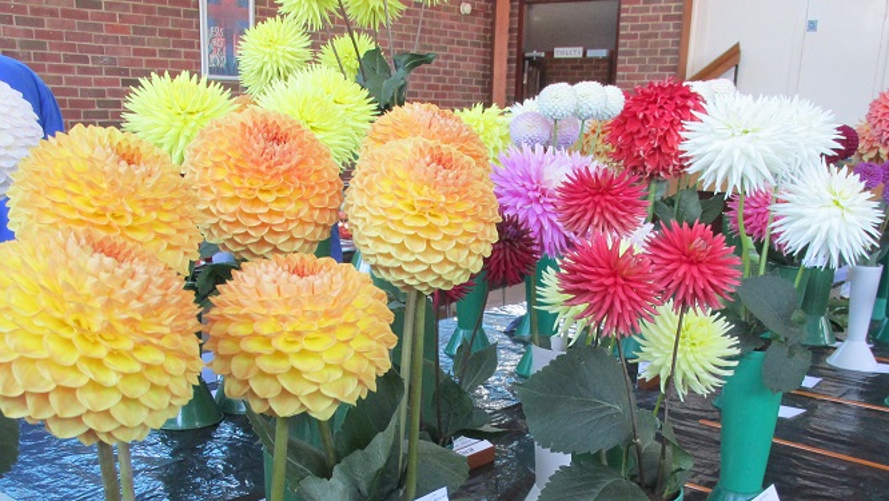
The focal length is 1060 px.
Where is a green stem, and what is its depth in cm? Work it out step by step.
Position in the image: (406, 365)
Endpoints: (399, 470), (411, 289)
Span in the image = sqrt((411 - 399)^2 + (470 - 289)^2) = 181 px
Actual span ≈ 18.6 cm
Distance = focal length * actual span / span in the image = 1060 * 18.6 / 181 = 108.9 cm
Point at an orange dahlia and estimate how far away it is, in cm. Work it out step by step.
Position in the image: (108, 191)
Endpoints: (19, 166), (198, 217)
Span in the image = sqrt((198 - 19)^2 + (217 - 166)^2) = 186 px
Actual span ≈ 16.6 cm
Distance = focal length * actual span / span in the image = 1060 * 16.6 / 186 = 94.6 cm
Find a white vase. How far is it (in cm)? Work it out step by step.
Position in the image: (858, 321)
Endpoints: (852, 369), (866, 266)
Span in the image = sqrt((866 - 852)^2 + (369 - 266)^2) = 104 px
Actual span ≈ 22.9 cm
Distance = focal length * actual span / span in the image = 1060 * 22.9 / 104 = 233.4 cm
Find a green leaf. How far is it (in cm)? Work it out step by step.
Position in the image: (578, 402)
Endpoints: (525, 413), (625, 393)
Span in the image = sqrt((625 - 525)^2 + (413 - 393)^2) = 102 px
Actual span ≈ 11.8 cm
Distance = focal length * actual span / span in the image = 1060 * 11.8 / 102 = 122.6 cm
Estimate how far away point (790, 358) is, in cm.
141.0
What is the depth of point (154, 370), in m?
0.837
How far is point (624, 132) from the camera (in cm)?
160.1
